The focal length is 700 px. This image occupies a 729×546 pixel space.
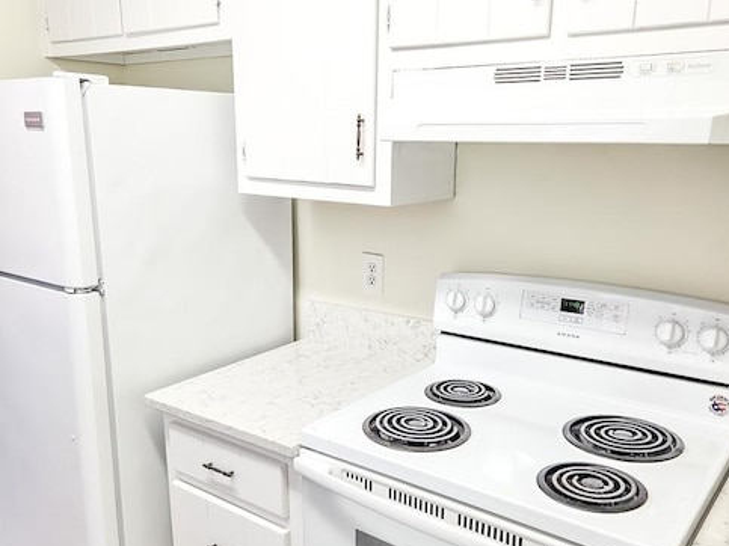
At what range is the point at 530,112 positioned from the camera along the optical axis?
1331 millimetres

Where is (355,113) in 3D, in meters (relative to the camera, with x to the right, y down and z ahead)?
(-0.02, -0.37, 1.65)

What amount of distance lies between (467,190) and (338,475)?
33.5 inches

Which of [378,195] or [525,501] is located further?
[378,195]

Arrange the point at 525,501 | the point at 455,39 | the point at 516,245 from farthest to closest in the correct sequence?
the point at 516,245
the point at 455,39
the point at 525,501

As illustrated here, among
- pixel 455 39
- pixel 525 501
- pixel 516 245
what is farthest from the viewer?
pixel 516 245

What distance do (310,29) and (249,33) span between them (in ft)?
0.68

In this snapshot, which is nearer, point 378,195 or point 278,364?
point 378,195

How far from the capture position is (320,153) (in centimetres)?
173

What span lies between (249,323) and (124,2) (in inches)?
40.8

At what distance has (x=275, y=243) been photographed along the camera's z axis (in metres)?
2.18

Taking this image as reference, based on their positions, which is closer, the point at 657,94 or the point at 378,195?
the point at 657,94

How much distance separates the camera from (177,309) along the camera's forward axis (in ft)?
6.24

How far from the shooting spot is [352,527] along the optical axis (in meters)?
1.42

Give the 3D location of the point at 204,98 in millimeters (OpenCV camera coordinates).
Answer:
(-435, -472, 1902)

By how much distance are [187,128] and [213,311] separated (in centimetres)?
52

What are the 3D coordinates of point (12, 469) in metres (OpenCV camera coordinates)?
(-1.02, 0.57, 1.97)

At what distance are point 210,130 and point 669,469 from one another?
140 centimetres

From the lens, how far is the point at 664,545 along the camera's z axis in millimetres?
1050

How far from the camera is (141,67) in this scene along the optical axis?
259 centimetres

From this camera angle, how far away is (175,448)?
69.8 inches

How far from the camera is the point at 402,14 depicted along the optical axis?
1531 millimetres

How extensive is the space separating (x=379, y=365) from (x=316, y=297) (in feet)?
1.22
